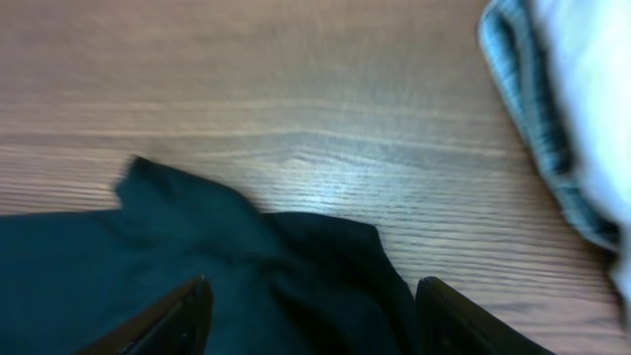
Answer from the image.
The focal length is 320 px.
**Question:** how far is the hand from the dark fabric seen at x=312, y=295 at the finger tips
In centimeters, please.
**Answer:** 11.7

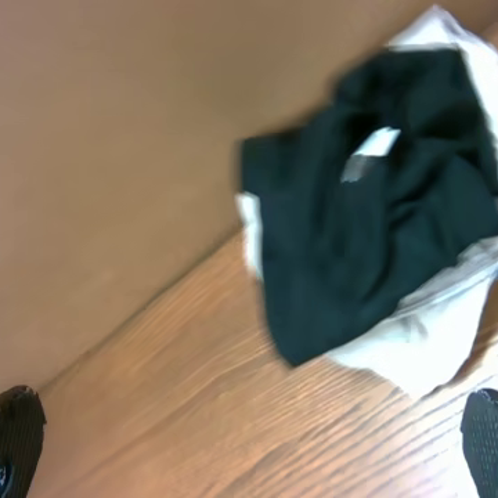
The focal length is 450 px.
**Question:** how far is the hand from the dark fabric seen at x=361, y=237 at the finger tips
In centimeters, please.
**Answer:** 21.9

